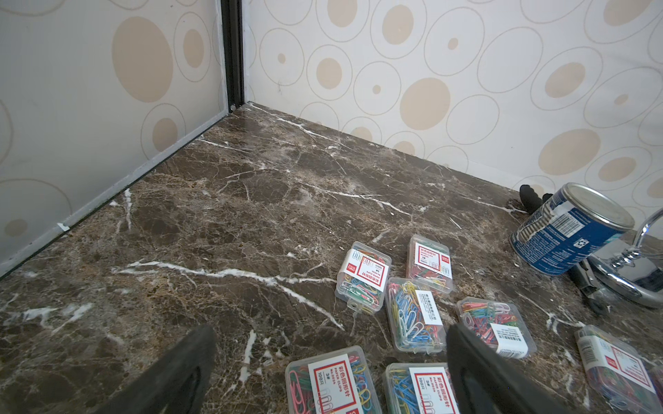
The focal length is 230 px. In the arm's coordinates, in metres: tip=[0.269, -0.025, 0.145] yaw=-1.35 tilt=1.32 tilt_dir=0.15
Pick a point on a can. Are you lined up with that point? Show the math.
Can: at (578, 220)
Spot straight below the gripper: (291, 403)
Gap right in the picture ~ 0.360 m
Gap up in the picture ~ 0.183 m
Picture right, in the arm's axes = (cos(yaw), sin(yaw)) = (cos(-1.35), sin(-1.35)) = (0.219, -0.976)
Picture up, in the arm's axes = (-sin(yaw), cos(yaw)) = (0.976, 0.219)
Move = gap right * picture right + gap up * picture up = 0.360 * (0.219, -0.976) + 0.183 * (0.976, 0.219) = (0.257, -0.311) m
Target = tip + move = (0.269, -0.025) + (0.257, -0.311) = (0.526, -0.336) m
Distance to move = sqrt(0.257**2 + (-0.311)**2) = 0.403 m
Lined up (within 0.02 m)? 0.403 >= 0.02, so no
